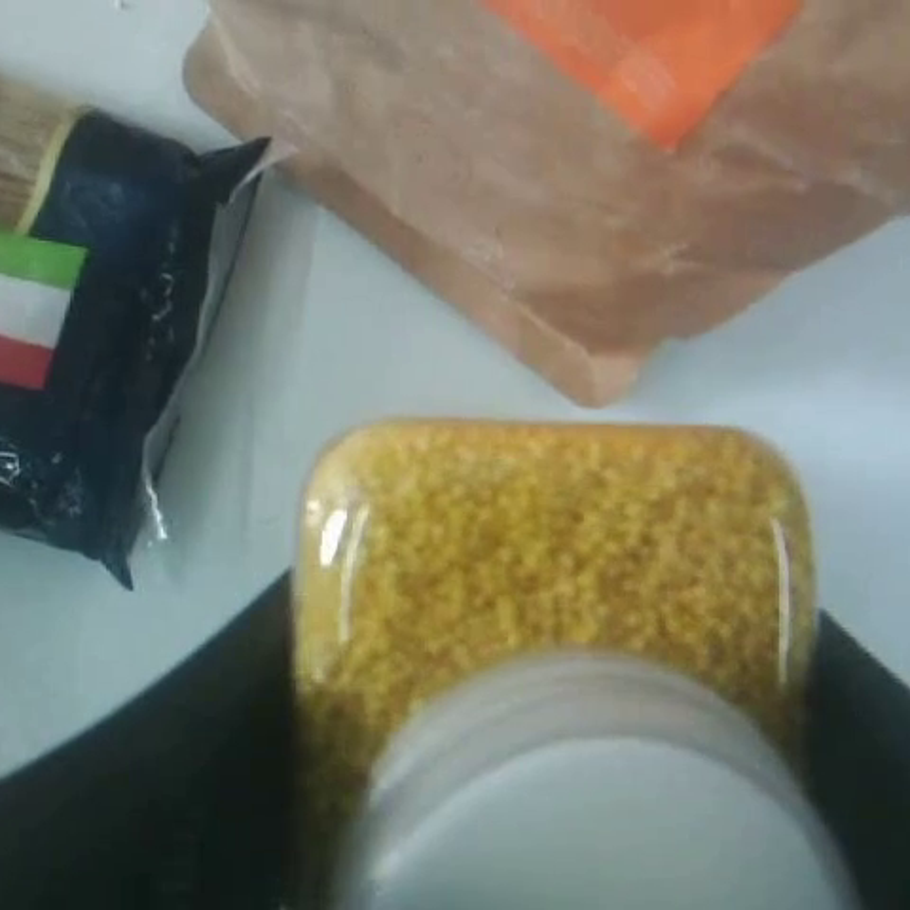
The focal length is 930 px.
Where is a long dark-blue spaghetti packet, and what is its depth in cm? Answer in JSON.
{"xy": [95, 232], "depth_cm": 21.7}
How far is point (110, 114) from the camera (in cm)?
23.6
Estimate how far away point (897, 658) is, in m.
0.247
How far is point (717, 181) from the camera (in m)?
0.132
